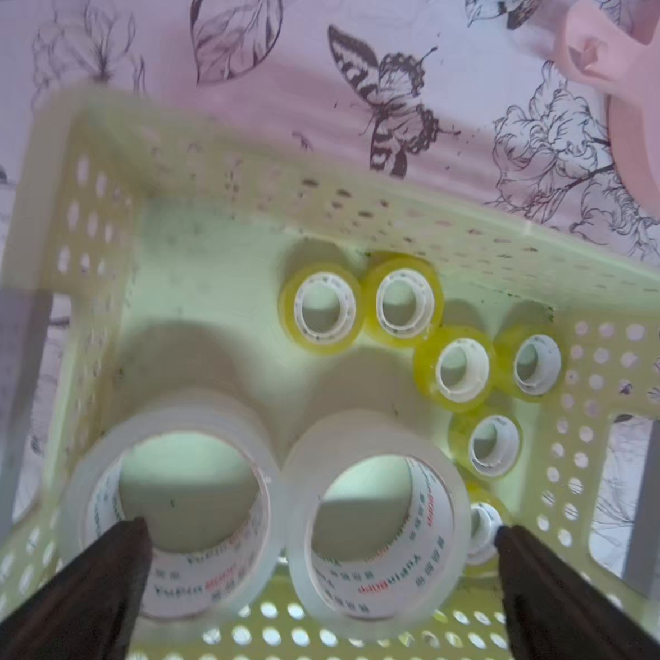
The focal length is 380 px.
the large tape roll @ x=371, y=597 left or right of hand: right
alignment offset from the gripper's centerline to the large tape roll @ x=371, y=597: right 3 cm / down 12 cm
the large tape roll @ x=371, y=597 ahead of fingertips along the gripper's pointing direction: 6 cm
